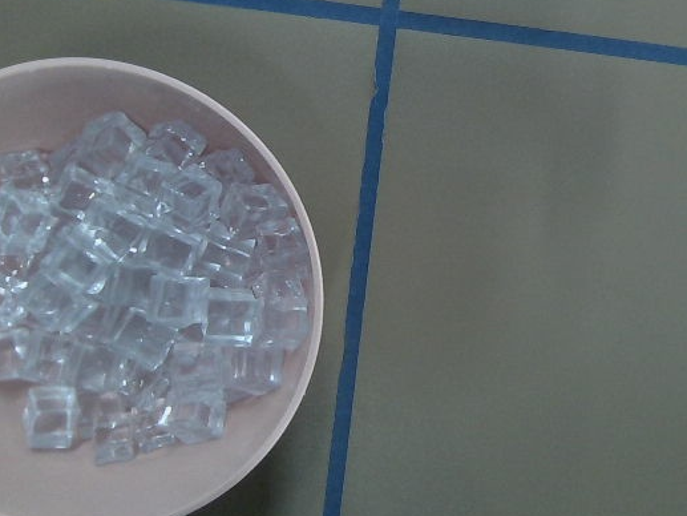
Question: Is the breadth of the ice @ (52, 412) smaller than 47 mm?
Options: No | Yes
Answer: Yes

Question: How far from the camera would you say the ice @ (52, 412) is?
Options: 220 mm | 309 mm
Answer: 309 mm

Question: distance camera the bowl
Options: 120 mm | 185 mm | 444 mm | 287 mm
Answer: 287 mm

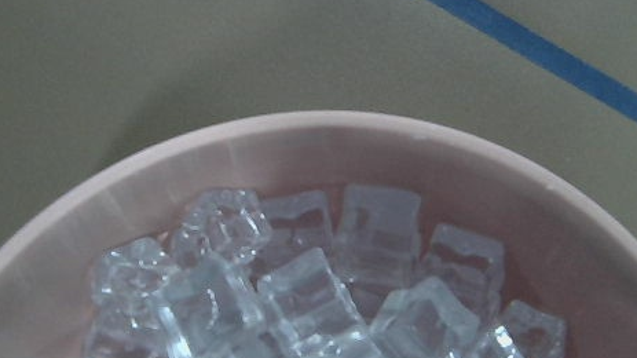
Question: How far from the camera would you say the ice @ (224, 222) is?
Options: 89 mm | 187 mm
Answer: 187 mm

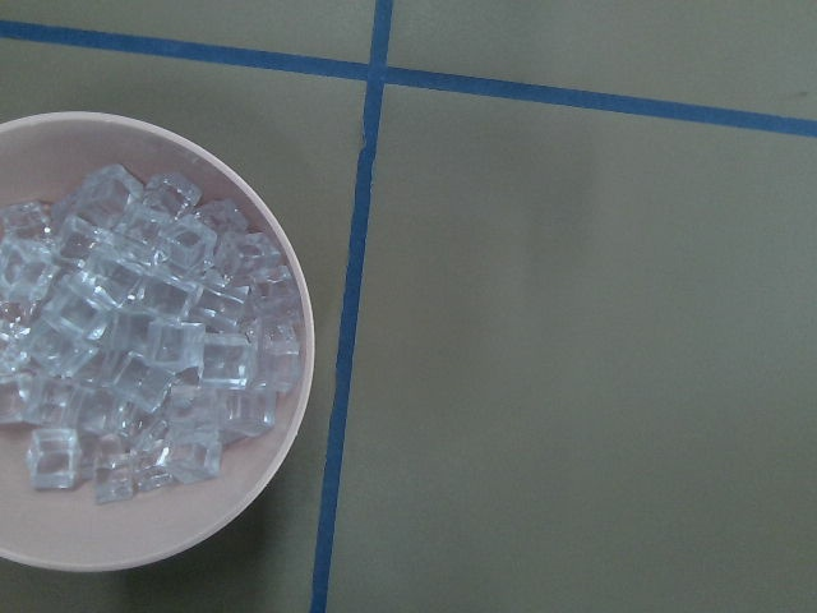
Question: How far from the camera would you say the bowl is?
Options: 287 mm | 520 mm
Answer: 287 mm

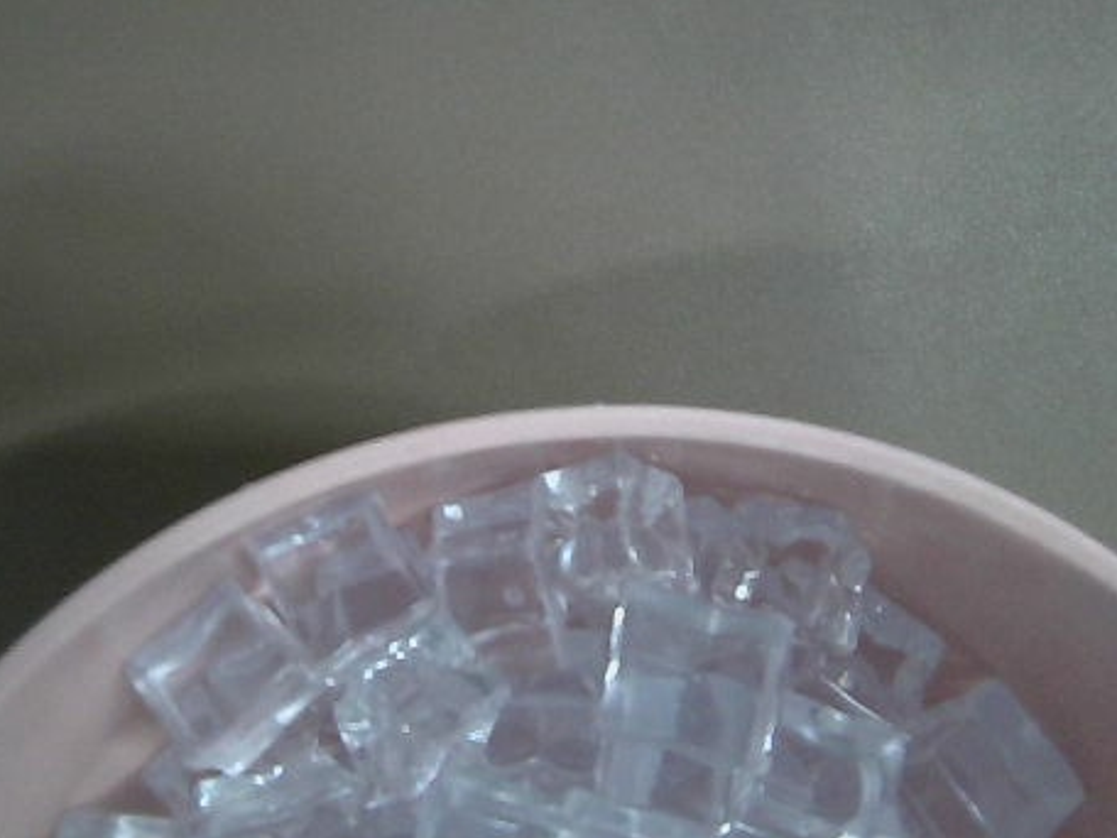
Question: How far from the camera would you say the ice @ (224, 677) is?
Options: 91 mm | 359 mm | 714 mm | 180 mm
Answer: 180 mm

